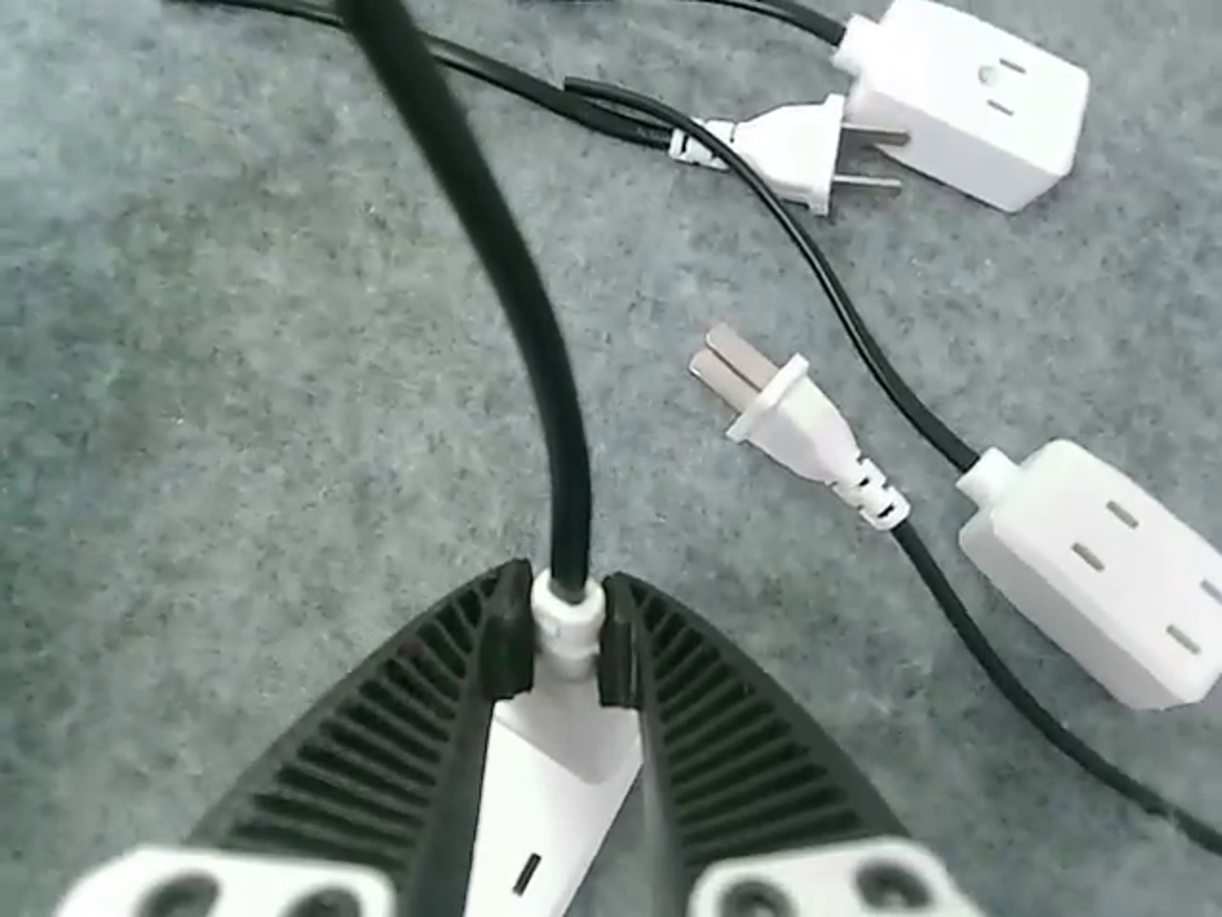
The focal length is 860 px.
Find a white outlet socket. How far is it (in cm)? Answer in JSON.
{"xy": [1098, 575], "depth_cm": 15.9}
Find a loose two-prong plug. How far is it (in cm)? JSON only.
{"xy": [793, 423], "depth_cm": 16.8}
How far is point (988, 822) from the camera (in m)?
0.167
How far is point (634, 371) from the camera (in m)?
0.183
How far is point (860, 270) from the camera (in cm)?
19.3
